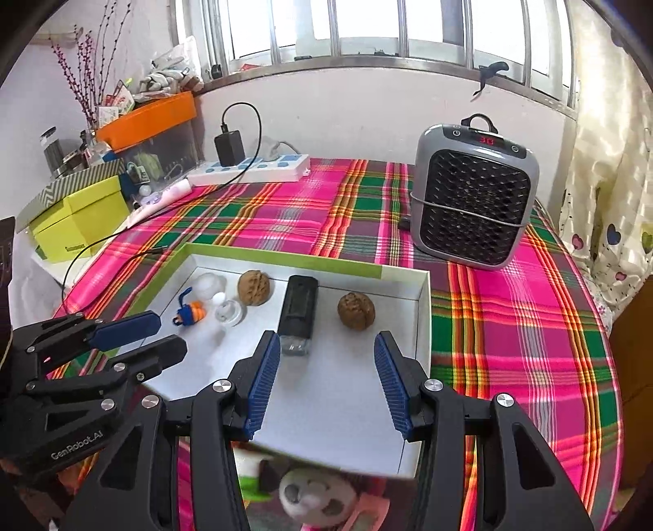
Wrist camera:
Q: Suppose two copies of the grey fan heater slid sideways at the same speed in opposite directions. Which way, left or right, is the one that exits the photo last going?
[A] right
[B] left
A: B
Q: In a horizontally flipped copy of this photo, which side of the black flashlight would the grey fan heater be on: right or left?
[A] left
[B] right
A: A
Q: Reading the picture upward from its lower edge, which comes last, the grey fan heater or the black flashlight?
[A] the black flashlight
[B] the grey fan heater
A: B
